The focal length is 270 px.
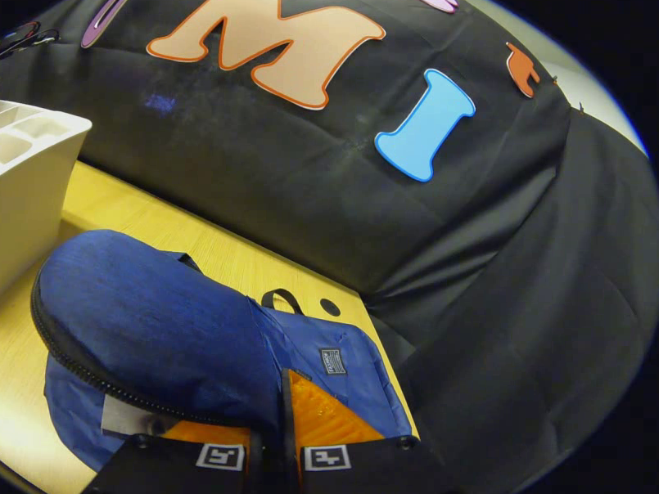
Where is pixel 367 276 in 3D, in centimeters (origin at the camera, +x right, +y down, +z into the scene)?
(9.7, 8.2, 65.8)

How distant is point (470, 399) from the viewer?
616mm

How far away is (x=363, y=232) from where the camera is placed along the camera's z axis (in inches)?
23.25

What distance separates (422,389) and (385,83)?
100.5cm

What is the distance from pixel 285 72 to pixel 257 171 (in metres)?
0.233

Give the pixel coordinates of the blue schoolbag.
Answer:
(162, 330)

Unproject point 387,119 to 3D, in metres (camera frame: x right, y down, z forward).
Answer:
(0.129, -0.291, 0.463)

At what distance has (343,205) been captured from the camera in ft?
1.795

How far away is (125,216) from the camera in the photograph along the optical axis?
34.7 centimetres

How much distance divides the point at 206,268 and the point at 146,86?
0.432m

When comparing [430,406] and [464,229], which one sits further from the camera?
[430,406]

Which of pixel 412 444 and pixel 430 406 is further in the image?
pixel 430 406

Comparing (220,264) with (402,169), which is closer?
(220,264)

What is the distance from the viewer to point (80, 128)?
14.9cm

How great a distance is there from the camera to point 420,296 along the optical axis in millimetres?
725

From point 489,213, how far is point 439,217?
0.596 feet

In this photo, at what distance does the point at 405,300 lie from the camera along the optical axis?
722 mm

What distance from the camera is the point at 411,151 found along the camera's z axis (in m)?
0.507
